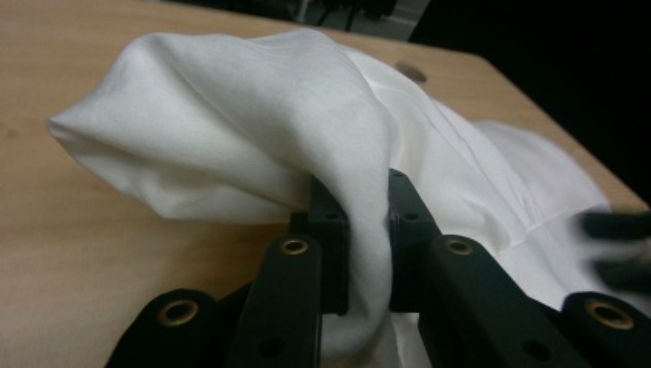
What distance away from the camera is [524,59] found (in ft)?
3.407

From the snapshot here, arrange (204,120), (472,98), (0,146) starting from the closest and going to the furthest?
(204,120)
(0,146)
(472,98)

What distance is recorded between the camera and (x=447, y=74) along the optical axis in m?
0.506

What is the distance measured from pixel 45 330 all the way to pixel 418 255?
6.52 inches

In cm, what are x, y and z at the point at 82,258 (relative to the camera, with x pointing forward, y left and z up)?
(16.8, 12.4, -3.8)

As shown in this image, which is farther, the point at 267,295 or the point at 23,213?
the point at 23,213

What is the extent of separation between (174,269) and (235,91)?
0.408 feet

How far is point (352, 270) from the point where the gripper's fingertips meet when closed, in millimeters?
35

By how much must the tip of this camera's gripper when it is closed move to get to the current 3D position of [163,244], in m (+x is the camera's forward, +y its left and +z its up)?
(0.076, 0.101, -0.032)

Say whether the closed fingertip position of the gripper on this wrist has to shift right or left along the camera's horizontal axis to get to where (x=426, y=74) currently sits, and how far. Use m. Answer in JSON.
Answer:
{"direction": "right", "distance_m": 0.135}

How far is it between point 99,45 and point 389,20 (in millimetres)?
2708

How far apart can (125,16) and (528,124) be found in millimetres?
525

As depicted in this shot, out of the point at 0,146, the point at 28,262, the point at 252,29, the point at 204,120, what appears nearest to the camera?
the point at 204,120

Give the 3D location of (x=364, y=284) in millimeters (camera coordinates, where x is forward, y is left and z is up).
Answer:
(81, -9, -24)

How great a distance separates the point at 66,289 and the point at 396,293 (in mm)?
162

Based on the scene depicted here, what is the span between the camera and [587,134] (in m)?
0.881

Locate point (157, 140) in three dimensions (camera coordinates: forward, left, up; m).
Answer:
(0.095, 0.048, 0.013)

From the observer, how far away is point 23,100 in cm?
21.9

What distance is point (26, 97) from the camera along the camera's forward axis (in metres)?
0.221

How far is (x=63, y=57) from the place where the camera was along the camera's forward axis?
0.840 feet

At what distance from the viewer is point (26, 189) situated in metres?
0.182

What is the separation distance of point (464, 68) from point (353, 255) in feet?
1.847

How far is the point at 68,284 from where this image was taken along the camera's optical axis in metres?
0.159

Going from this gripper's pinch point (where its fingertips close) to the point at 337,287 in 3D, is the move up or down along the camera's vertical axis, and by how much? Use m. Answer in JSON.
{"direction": "down", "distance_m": 0.023}

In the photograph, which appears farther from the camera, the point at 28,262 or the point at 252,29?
the point at 252,29

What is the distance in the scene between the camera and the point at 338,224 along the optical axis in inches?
3.08

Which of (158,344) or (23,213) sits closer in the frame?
(158,344)
